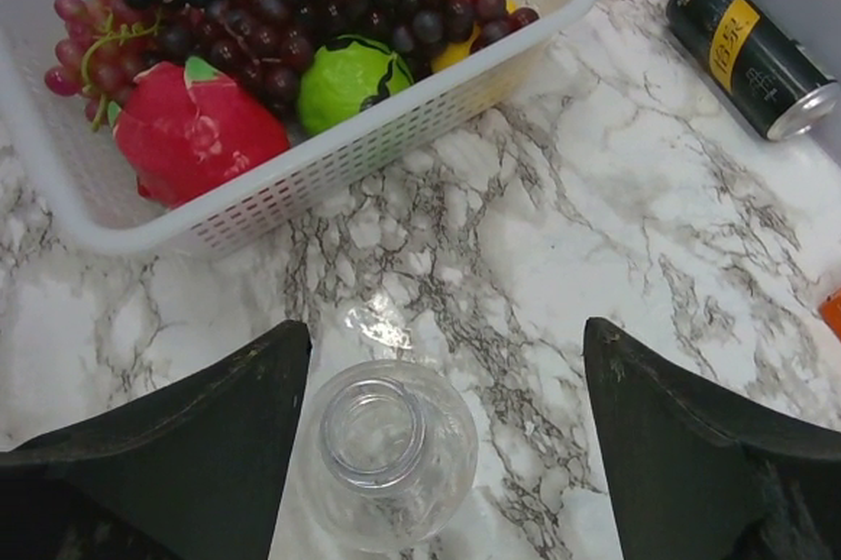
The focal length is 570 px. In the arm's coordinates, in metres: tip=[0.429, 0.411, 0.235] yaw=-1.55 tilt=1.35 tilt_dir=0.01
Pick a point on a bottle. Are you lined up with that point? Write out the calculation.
Bottle: at (391, 437)
Going straight down, the gripper lands at: (443, 458)
Error right in the image ≈ -0.013 m
Error up in the image ≈ -0.024 m, ignoring height (the point only appears above the landing spot because of the viewpoint)
Image right, in the arm's axes = (cos(yaw), sin(yaw)) = (cos(-1.55), sin(-1.55)) = (0.021, -1.000)
Image up, in the arm's axes = (-sin(yaw), cos(yaw)) = (1.000, 0.021)
Move = error right × image right + error up × image up = -0.013 × (0.021, -1.000) + (-0.024) × (1.000, 0.021) = (-0.024, 0.012) m
Target = tip + move = (0.429, 0.411) + (-0.024, 0.012) = (0.405, 0.423) m
Length of the move = √((-0.024)² + 0.012²) = 0.027 m
Lined up (within 0.02 m)? 0.027 ≥ 0.02, so no
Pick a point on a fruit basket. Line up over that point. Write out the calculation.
Fruit basket: at (75, 165)
Going straight down, the gripper lands at: (443, 458)
Error right in the image ≈ -0.210 m
Error up in the image ≈ 0.145 m
Image right, in the arm's axes = (cos(yaw), sin(yaw)) = (cos(-1.55), sin(-1.55)) = (0.021, -1.000)
Image up, in the arm's axes = (-sin(yaw), cos(yaw)) = (1.000, 0.021)
Move = error right × image right + error up × image up = -0.210 × (0.021, -1.000) + 0.145 × (1.000, 0.021) = (0.141, 0.213) m
Target = tip + move = (0.429, 0.411) + (0.141, 0.213) = (0.570, 0.624) m
Length of the move = √(0.141² + 0.213²) = 0.255 m
Lined up to begin with (within 0.02 m)? 0.255 ≥ 0.02, so no
